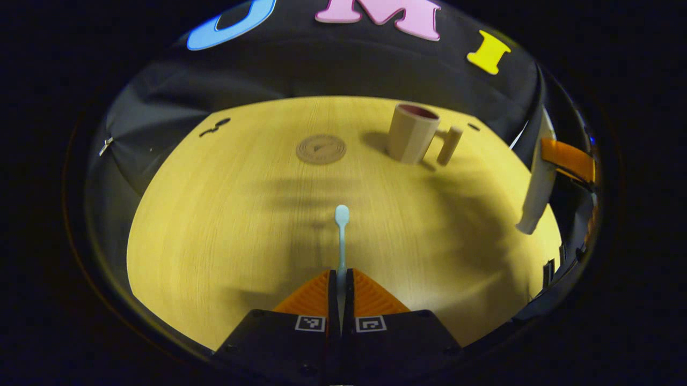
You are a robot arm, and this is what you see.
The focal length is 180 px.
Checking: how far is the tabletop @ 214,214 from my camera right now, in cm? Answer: 20.8 cm
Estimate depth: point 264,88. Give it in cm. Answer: 43.8 cm
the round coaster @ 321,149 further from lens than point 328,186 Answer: yes
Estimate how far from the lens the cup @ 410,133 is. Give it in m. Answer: 0.243 m
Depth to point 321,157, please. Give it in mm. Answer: 296 mm
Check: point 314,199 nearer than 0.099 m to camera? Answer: no
